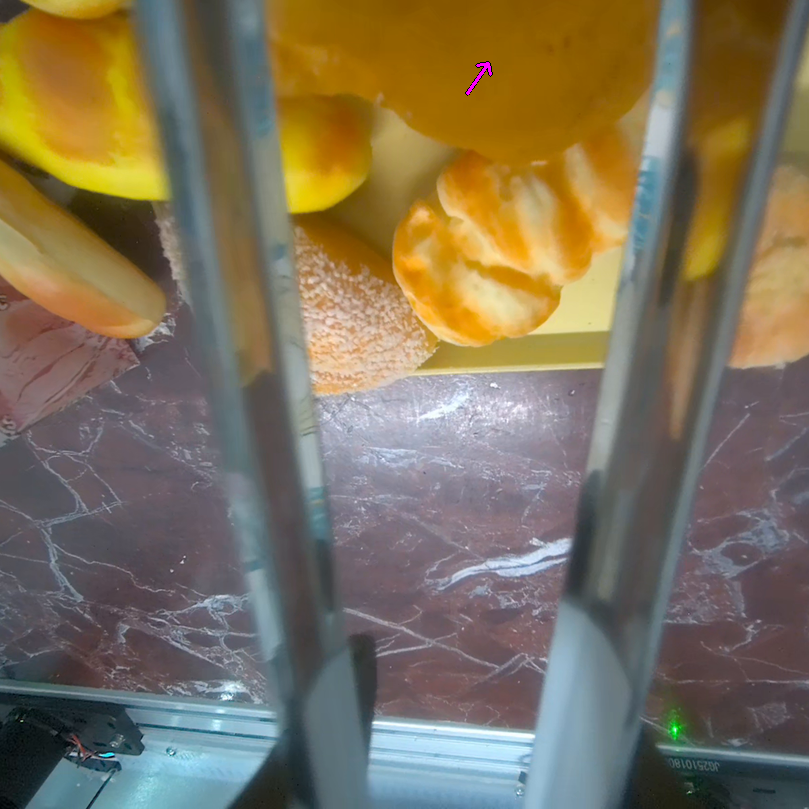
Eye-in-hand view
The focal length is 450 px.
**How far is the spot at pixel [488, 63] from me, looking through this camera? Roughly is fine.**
About 3 inches.

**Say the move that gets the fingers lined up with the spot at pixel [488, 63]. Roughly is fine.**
Right 0 inches, then up 4 inches.

